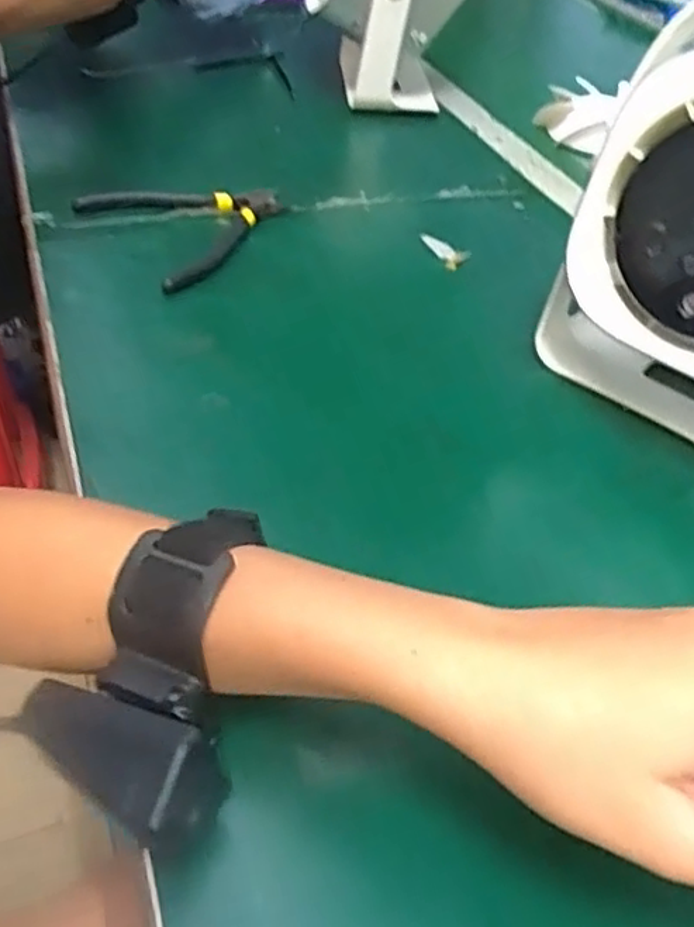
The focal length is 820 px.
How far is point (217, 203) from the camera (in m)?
0.561
